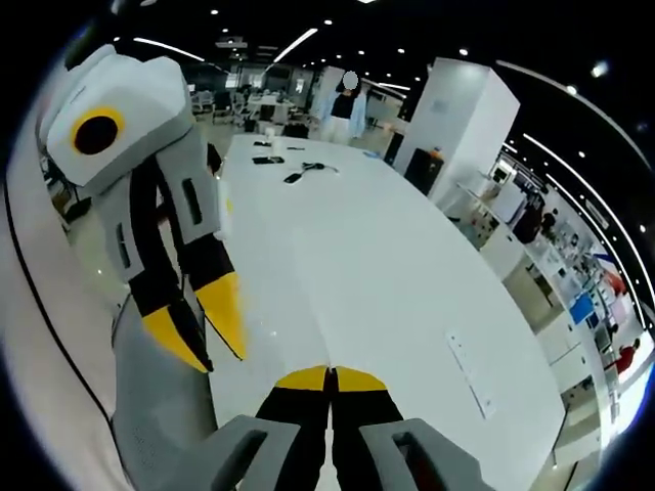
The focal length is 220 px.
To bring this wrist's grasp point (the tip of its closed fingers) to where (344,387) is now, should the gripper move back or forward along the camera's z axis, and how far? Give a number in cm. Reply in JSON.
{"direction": "back", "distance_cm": 4.8}

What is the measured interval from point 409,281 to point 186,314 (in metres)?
0.621

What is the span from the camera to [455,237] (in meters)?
0.965

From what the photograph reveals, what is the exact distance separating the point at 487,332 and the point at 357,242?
0.551 metres

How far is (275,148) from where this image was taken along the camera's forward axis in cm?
111.8

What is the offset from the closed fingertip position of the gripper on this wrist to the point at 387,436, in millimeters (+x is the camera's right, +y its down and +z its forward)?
(6, -4, -81)

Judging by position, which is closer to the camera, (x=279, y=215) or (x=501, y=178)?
(x=279, y=215)

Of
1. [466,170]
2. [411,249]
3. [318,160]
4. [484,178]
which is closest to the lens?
[411,249]

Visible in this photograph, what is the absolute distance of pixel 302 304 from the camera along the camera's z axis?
476mm

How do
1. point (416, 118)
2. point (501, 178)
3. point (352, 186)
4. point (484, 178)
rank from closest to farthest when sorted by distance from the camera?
point (352, 186), point (484, 178), point (416, 118), point (501, 178)

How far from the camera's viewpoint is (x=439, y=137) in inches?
87.12

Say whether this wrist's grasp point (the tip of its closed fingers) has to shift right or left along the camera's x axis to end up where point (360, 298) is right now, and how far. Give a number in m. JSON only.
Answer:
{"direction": "right", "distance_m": 0.068}

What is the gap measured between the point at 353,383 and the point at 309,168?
1096mm

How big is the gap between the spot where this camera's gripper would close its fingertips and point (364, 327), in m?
0.365

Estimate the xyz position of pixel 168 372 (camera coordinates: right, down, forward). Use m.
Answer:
(-0.262, 0.180, 0.246)

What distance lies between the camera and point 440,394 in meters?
0.384

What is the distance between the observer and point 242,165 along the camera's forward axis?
903 millimetres

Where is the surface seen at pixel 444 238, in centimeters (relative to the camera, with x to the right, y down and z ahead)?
(54.5, -11.3, 91.1)

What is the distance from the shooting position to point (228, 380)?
31.5cm

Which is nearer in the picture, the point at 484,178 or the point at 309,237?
the point at 309,237

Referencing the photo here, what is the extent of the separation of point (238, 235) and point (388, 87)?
256.52 inches

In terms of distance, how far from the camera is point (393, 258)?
687mm

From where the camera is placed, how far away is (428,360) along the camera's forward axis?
446mm

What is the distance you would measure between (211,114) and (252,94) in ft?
4.133

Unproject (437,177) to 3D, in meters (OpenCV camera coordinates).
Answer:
(1.394, -1.097, 2.371)

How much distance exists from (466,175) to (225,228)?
3.173 meters
